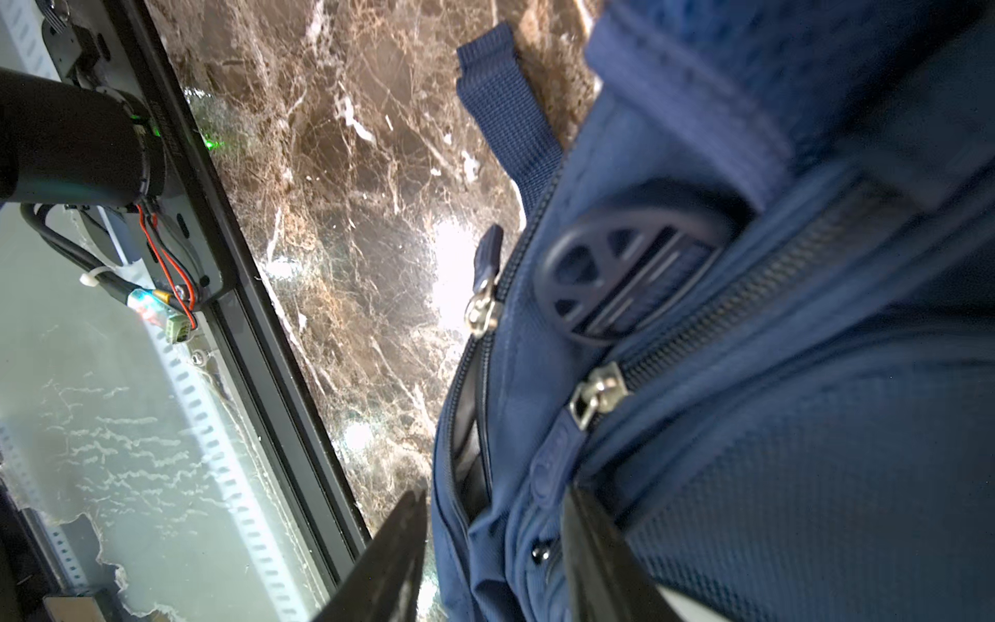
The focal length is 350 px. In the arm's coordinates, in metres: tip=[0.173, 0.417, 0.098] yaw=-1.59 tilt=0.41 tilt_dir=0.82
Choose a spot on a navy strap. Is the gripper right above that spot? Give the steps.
Navy strap: pixel (492, 87)
Spot straight below the gripper: (550, 383)
Error right in the image ~ -0.025 m
Error up in the image ~ 0.125 m
Image right, in the arm's axes = (cos(yaw), sin(yaw)) = (cos(-1.59), sin(-1.59)) = (-0.019, -1.000)
Image up, in the arm's axes = (-sin(yaw), cos(yaw)) = (1.000, -0.019)
Move = error right * image right + error up * image up = -0.025 * (-0.019, -1.000) + 0.125 * (1.000, -0.019) = (0.125, 0.023) m
Target = tip + move = (0.173, 0.417) + (0.125, 0.023) = (0.298, 0.440) m
Distance to move = sqrt(0.125**2 + 0.023**2) = 0.127 m
Lined up (within 0.02 m)? 0.127 >= 0.02, so no
